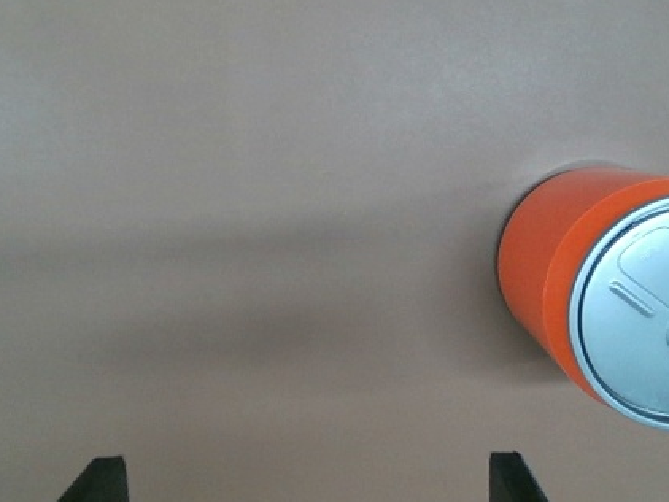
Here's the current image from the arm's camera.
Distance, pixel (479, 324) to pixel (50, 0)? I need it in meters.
0.536 metres

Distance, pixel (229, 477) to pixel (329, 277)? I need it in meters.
0.250 metres

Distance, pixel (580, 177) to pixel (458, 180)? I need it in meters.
0.118 metres

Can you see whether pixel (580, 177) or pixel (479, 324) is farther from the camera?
I think pixel (479, 324).

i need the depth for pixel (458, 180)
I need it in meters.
Looks like 0.605 metres.

